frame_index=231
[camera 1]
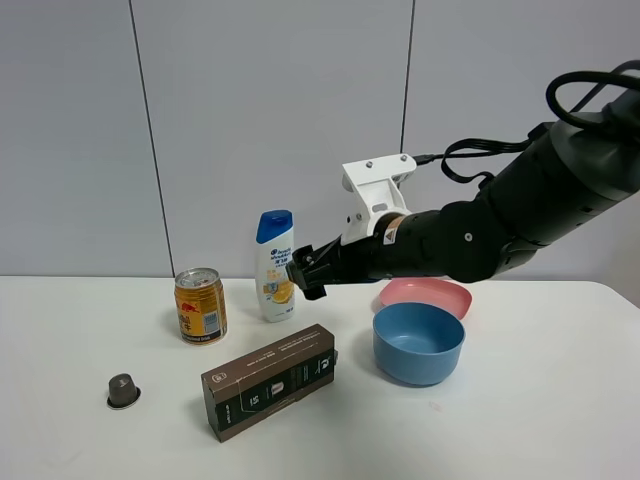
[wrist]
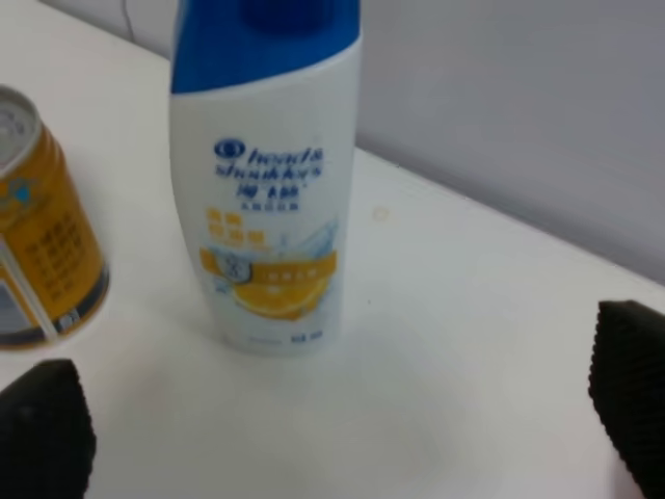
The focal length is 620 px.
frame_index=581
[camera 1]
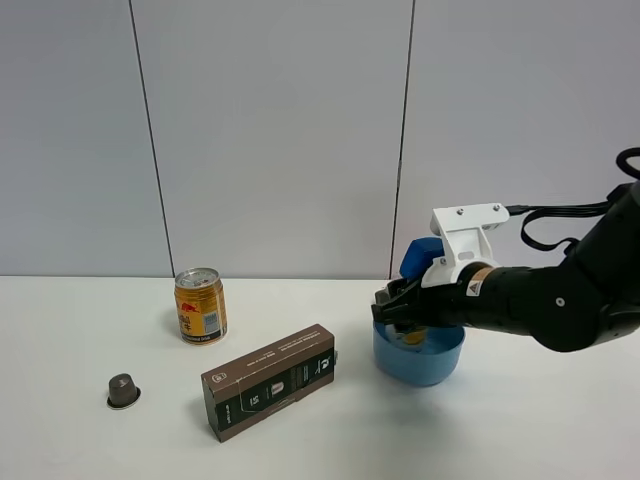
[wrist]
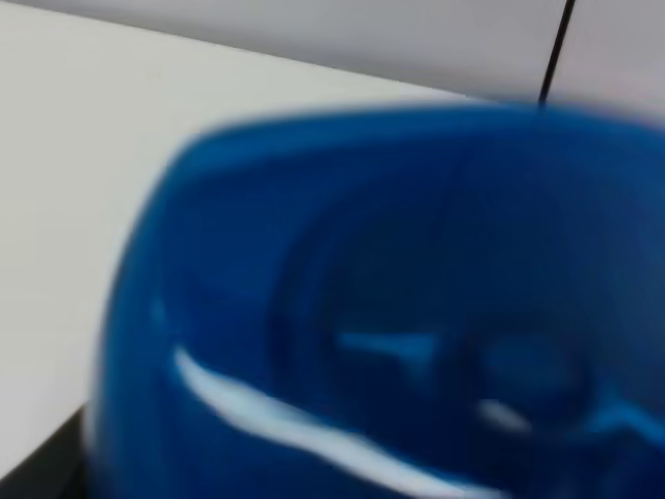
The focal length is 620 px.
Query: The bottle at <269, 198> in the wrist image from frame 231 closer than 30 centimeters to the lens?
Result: Yes.
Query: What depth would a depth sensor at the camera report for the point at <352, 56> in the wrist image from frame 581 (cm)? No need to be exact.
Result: 33 centimeters.
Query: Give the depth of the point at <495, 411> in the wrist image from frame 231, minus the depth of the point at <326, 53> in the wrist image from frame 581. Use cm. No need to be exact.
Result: -7 centimeters.
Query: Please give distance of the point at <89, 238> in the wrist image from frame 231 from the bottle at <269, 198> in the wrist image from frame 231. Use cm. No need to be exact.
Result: 11 centimeters.
